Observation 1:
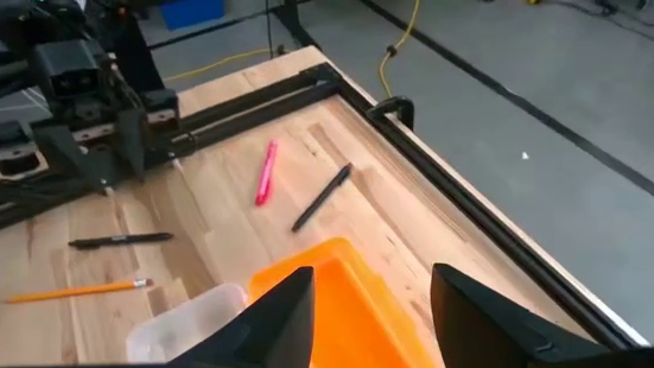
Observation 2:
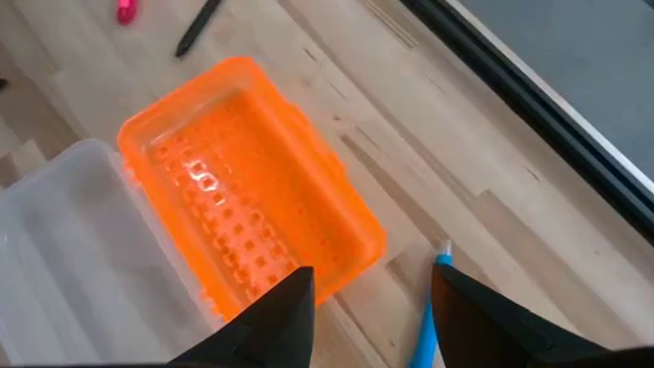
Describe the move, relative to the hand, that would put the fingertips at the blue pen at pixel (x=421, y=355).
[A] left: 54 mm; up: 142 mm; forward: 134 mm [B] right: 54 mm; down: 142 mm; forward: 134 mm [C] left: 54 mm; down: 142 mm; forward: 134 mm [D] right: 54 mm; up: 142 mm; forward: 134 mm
[B] right: 54 mm; down: 142 mm; forward: 134 mm

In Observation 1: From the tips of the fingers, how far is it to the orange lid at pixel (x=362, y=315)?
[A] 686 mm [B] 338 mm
[B] 338 mm

